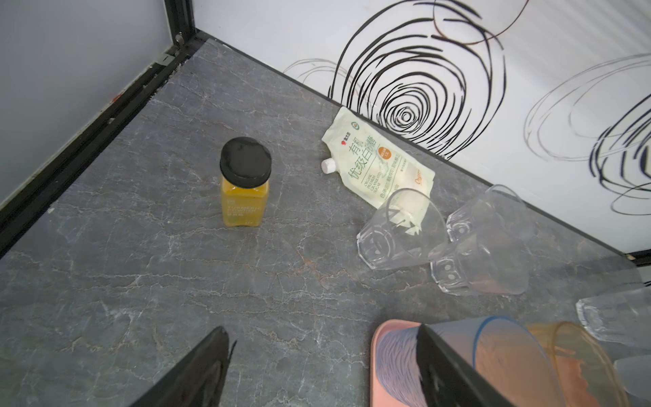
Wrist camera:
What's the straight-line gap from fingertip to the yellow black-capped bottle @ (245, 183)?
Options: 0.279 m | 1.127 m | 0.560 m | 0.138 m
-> 0.138 m
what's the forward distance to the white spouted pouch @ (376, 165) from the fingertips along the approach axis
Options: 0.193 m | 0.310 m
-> 0.310 m
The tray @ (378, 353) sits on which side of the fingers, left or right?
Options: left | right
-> right
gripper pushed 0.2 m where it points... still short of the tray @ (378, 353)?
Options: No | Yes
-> No
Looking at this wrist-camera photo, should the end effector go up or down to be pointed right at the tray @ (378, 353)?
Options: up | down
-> down
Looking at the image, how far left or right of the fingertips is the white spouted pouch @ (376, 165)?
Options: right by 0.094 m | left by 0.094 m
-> right by 0.094 m
